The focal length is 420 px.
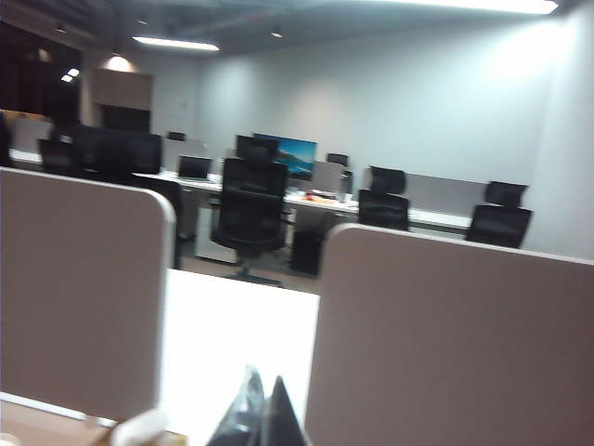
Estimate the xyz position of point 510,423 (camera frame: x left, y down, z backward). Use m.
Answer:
(-0.233, 0.227, -0.482)

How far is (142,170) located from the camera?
1.634 m

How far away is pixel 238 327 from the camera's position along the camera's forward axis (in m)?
0.981

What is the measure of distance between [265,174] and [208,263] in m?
1.206

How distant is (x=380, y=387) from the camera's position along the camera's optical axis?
1.649 feet

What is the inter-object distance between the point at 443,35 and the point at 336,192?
1939 mm

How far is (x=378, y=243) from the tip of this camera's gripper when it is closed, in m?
0.391

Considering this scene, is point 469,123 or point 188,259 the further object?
point 469,123

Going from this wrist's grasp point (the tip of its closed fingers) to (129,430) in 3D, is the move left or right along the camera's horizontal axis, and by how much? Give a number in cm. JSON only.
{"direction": "left", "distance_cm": 18.4}

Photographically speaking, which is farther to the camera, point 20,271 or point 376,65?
point 376,65

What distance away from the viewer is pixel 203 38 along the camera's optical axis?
5.632m

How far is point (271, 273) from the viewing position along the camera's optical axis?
3.885 meters

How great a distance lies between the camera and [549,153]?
3718mm

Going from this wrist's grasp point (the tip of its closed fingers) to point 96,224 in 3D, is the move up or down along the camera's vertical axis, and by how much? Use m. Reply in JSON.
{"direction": "up", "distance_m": 0.038}

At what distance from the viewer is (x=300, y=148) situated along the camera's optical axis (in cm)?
399.1

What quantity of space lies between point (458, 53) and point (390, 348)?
14.525ft

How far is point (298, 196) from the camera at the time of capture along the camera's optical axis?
3.977 m

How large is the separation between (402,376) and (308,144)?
3.616m

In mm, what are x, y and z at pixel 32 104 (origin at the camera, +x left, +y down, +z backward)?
(3351, -1467, -5192)

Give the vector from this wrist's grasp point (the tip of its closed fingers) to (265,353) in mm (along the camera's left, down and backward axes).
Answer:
(72, 230, -780)

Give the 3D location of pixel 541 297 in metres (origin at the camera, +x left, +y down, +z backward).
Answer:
(-0.252, 0.079, -0.452)

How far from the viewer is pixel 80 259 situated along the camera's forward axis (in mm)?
557

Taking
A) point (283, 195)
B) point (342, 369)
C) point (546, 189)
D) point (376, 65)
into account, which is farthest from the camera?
point (376, 65)

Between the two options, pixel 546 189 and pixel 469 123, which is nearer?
pixel 546 189

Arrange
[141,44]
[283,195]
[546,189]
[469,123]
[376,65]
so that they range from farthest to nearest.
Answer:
[141,44]
[376,65]
[469,123]
[546,189]
[283,195]

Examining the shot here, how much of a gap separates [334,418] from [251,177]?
255.3 centimetres

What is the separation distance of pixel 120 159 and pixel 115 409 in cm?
122.0
